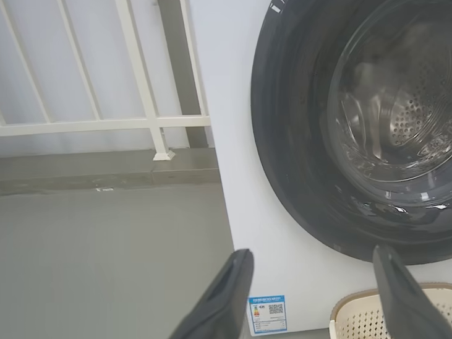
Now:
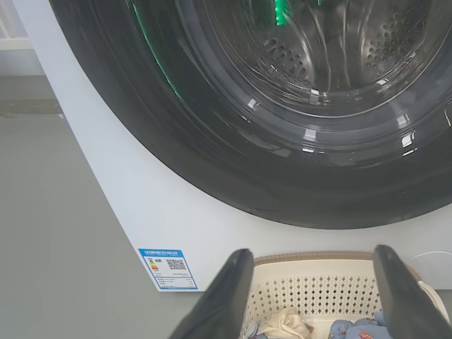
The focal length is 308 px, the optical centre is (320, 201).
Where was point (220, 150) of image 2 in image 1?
[341, 210]
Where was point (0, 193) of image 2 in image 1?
[62, 265]
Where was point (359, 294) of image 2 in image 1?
hidden
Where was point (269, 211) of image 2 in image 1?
[369, 253]
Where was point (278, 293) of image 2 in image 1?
[361, 325]
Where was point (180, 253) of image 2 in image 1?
[282, 298]
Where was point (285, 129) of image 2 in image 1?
[376, 193]
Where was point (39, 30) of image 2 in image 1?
[225, 135]
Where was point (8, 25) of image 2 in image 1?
[52, 110]
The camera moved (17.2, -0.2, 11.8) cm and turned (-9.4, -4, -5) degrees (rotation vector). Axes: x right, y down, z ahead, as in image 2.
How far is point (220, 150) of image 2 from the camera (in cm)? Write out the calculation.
Same point in image 1: (341, 210)
Lens distortion: small
With the camera's turn undone = (341, 210) rotated by (9.4, 4, 5) degrees = (364, 162)
Parallax in x = 364 − 220 = 144 px
Pixels from centre = 364 − 320 = 44 px
Depth = (focal length × move right − pixels from centre × move ahead) ÷ parallax = (308 × 17.2 − 44 × 11.8) ÷ 144 = (5297.6 − 519.2) ÷ 144 = 4778.4 ÷ 144 = 33.2 cm
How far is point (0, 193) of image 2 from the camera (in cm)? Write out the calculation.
Same point in image 1: (62, 265)
Lens distortion: too large to triangulate
Depth by eye ≈ 74.5 cm
